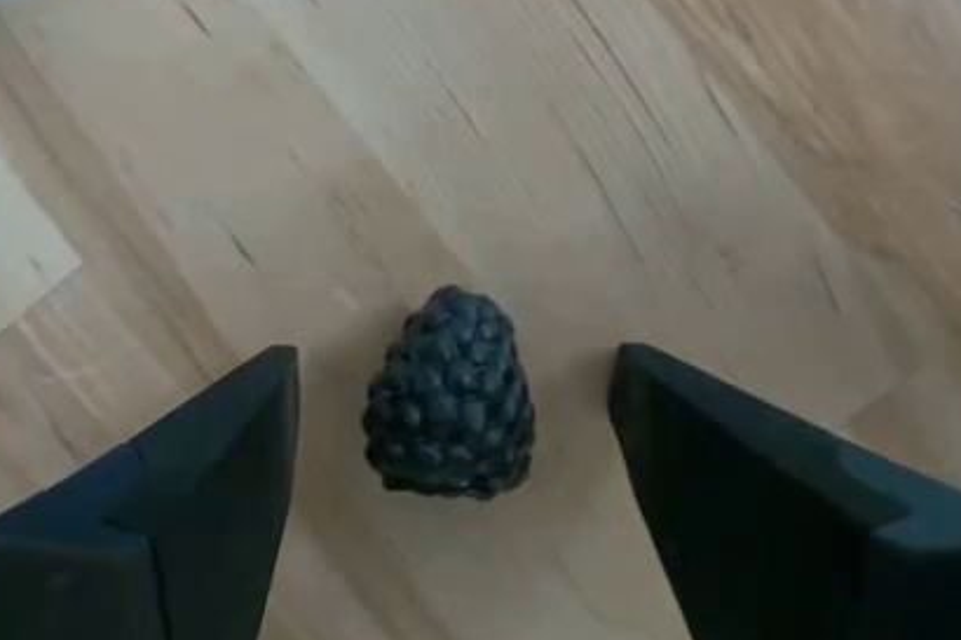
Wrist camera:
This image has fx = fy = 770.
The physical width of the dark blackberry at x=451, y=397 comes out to 0.021m.
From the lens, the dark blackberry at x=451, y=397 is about 0.095m away.
